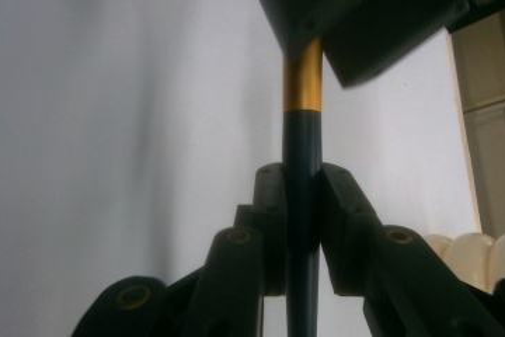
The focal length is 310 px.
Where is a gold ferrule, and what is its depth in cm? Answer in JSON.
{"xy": [302, 69], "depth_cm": 8.6}
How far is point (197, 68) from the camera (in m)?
0.17
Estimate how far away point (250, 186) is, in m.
0.18
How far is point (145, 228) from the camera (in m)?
0.14
